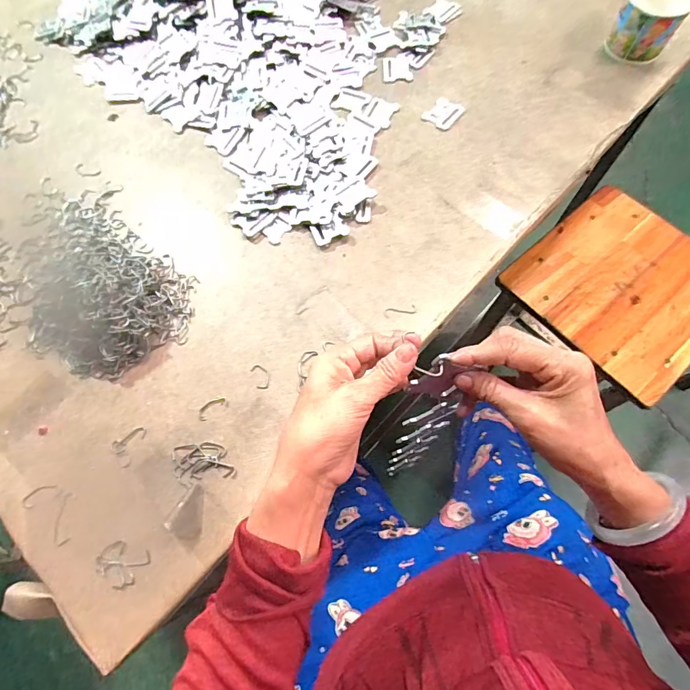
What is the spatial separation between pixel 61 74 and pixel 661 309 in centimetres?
103.7

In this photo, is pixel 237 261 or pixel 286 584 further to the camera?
pixel 237 261

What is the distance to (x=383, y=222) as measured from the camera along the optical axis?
547 millimetres

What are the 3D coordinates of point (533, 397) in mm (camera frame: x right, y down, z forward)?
(126, 35, 277)

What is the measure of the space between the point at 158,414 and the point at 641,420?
136.4cm

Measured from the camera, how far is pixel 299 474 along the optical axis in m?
0.26

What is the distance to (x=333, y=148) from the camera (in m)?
0.57

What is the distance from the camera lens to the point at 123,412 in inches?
18.42

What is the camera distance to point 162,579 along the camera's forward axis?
1.328 ft

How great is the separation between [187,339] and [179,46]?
48.7 centimetres

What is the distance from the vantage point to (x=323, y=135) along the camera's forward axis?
585mm

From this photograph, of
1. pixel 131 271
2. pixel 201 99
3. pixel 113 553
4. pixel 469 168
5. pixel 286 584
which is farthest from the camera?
pixel 201 99

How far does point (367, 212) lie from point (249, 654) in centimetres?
47.8

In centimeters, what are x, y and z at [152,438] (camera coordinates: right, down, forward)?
(-21.1, 10.2, 45.7)

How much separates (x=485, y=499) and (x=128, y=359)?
483 millimetres

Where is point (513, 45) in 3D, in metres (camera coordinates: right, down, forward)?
(0.266, -0.473, 0.657)

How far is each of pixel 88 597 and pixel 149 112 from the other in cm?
64.8

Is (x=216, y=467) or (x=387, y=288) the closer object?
(x=216, y=467)

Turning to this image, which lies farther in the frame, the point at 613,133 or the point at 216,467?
the point at 613,133

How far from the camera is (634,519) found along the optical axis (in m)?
0.27

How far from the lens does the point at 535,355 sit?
27.0cm

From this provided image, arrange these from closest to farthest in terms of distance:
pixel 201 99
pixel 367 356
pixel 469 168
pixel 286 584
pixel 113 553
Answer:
pixel 286 584
pixel 367 356
pixel 113 553
pixel 469 168
pixel 201 99

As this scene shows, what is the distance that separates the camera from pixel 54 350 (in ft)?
1.62
